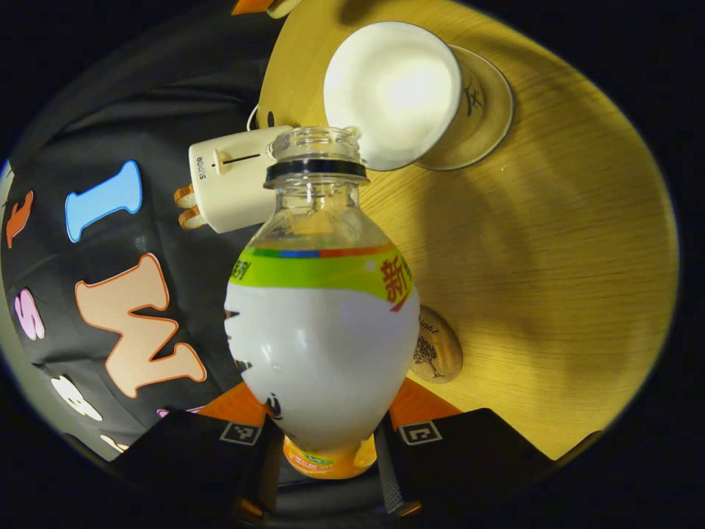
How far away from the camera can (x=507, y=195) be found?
114mm

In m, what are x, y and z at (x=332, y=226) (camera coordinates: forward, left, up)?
(0.075, 0.006, 0.014)

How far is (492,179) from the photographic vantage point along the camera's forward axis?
0.386ft

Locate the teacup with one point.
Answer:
[393,88]

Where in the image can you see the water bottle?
(322,339)

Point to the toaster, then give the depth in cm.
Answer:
(230,179), 27.7 cm

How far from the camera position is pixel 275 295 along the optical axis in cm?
6.2

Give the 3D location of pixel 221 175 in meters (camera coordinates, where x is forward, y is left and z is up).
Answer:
(0.267, 0.178, 0.143)

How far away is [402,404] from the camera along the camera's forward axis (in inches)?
3.34

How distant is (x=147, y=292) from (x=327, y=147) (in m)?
0.614

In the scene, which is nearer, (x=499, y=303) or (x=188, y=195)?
(x=499, y=303)

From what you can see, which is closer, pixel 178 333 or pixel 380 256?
pixel 380 256

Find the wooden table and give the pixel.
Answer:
(558,257)

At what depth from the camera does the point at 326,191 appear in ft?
0.258

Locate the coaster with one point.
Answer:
(437, 355)

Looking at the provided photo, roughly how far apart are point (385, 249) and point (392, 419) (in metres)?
0.076

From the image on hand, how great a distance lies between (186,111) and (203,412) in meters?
0.830

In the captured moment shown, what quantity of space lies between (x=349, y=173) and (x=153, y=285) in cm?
60.8

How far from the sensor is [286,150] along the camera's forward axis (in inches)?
3.02

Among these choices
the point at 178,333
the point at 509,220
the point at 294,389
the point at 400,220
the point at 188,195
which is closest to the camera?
the point at 294,389

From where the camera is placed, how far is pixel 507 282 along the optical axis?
0.431 feet

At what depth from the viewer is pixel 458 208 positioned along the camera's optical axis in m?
0.151
